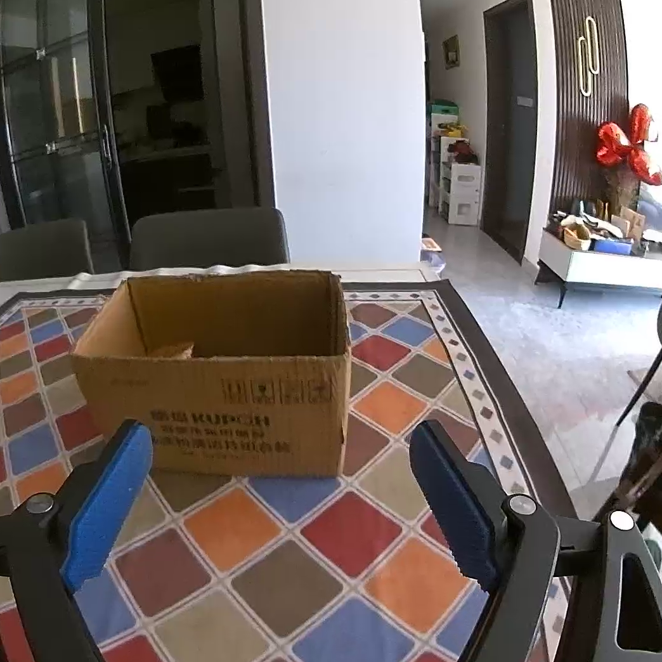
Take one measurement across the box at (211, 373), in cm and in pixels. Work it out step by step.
Physical size ~ 20.1 cm
Opposite edges: (211, 275), (211, 472)
Size in pixels = 472 - 275 = 197 px
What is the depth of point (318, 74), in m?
1.245
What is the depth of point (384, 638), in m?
0.205
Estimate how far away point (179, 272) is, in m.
0.820
